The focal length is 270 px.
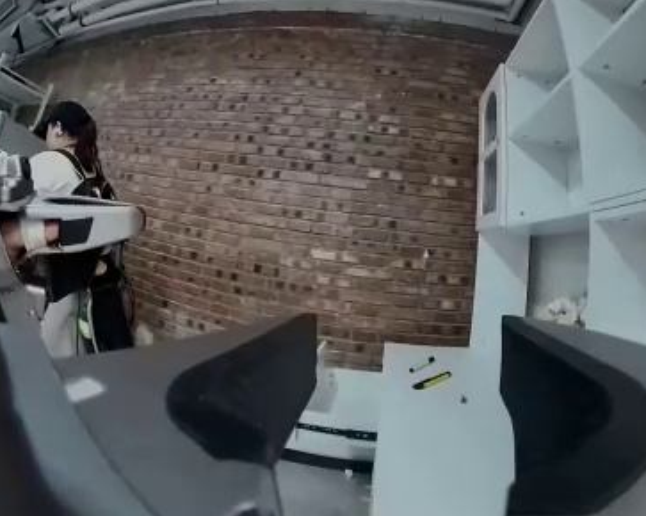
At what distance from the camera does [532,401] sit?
6.2 cm

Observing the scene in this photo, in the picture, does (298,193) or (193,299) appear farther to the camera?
(193,299)

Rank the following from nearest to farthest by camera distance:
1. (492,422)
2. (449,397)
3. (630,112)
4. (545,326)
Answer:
1. (545,326)
2. (630,112)
3. (492,422)
4. (449,397)

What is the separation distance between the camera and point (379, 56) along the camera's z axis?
46.89 inches

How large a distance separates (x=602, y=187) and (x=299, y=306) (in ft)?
4.104

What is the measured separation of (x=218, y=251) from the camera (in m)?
1.441

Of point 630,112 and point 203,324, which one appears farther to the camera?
point 203,324

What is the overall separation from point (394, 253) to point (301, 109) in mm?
891

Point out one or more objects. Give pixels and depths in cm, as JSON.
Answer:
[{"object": "marker", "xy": [417, 369], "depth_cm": 87.3}]

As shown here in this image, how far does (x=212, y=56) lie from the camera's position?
1442 millimetres

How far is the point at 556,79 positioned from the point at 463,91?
553 mm

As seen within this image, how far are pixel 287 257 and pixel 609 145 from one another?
4.230 feet

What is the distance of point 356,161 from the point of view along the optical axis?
124.8 cm

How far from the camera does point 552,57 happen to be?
0.518 metres

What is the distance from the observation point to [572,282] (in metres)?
0.699

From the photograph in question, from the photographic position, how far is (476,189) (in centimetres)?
111.4

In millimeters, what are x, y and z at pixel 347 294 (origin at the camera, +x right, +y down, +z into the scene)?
(112, 171, 1289)

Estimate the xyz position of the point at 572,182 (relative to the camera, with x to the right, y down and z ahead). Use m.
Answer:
(0.835, -0.216, 0.629)
